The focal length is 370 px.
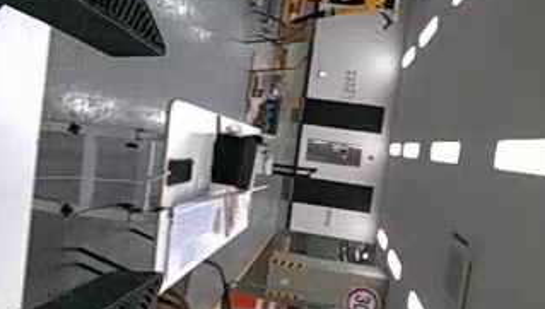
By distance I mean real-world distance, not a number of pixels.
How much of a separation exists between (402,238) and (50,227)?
6016 millimetres

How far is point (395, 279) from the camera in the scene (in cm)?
661.4

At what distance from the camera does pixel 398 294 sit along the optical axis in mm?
6276

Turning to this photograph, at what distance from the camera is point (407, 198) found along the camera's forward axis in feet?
21.559

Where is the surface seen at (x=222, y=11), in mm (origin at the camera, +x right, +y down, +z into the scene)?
(-449, -1322, 3479)

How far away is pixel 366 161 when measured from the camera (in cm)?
903.7

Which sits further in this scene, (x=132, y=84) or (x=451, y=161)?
(x=451, y=161)

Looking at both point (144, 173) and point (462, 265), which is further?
point (462, 265)

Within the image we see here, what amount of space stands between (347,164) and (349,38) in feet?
10.115

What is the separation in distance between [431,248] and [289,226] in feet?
16.094

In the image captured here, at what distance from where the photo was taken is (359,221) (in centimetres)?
914.9

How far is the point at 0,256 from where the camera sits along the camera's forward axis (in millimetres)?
523

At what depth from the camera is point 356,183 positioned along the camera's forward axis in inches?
358.72

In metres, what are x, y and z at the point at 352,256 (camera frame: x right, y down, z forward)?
(2.041, 2.605, 9.176)

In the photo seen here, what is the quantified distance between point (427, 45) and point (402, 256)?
3.880m

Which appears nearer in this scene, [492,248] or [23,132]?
[23,132]

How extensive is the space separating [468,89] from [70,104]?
13.591ft

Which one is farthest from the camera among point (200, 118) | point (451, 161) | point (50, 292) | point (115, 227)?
point (451, 161)

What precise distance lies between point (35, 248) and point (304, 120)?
25.977 feet

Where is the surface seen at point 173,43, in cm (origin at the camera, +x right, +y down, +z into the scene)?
(-68.1, -77.1, 264.4)

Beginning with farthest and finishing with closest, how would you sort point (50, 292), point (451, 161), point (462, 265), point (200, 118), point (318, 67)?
point (318, 67) → point (451, 161) → point (462, 265) → point (50, 292) → point (200, 118)

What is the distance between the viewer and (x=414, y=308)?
5225mm

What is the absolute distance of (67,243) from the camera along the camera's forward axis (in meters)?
1.815
